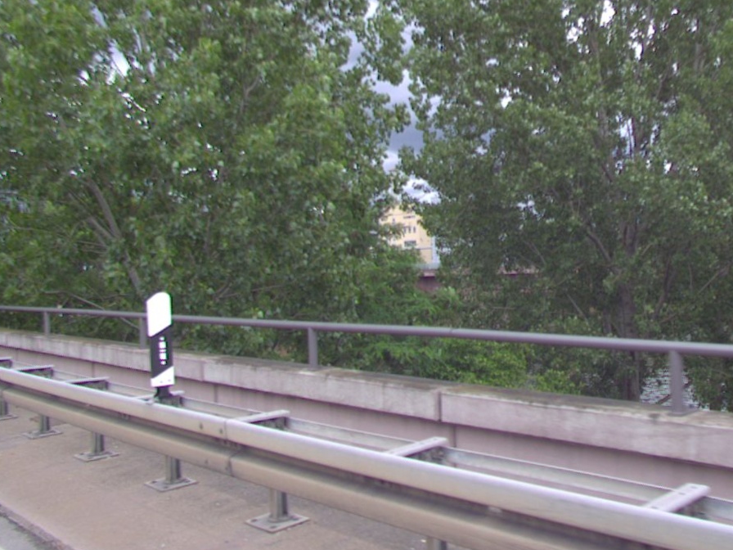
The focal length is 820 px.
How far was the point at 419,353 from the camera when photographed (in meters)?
18.1

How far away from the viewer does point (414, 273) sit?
2048 centimetres

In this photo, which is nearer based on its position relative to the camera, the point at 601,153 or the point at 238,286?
the point at 238,286

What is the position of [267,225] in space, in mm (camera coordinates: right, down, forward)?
(-1488, -760, 13100)

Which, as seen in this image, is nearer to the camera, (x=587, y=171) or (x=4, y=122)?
(x=4, y=122)

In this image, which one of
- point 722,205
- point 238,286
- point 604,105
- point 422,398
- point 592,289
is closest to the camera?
point 238,286

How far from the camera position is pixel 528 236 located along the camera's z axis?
25.1 meters

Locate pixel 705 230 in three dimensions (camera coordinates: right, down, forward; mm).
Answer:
(8312, -1060, 19084)

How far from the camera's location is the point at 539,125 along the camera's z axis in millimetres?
22077

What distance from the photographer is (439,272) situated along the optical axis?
89.1 ft

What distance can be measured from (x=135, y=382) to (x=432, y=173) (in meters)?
18.4

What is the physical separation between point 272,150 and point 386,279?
20.2 ft

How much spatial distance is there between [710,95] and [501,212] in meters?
6.88

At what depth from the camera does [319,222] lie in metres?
15.1

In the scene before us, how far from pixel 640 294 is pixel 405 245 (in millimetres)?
9631

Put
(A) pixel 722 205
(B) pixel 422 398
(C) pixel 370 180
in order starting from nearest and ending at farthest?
1. (C) pixel 370 180
2. (A) pixel 722 205
3. (B) pixel 422 398

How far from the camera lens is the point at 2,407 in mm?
9750

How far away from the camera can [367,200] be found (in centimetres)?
1624

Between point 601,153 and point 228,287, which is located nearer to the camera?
point 228,287

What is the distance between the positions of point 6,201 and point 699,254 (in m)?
15.7

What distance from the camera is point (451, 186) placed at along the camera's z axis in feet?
85.1

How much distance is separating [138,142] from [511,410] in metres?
11.7

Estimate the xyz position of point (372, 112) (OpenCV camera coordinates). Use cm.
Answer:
(18, -331, 1724)
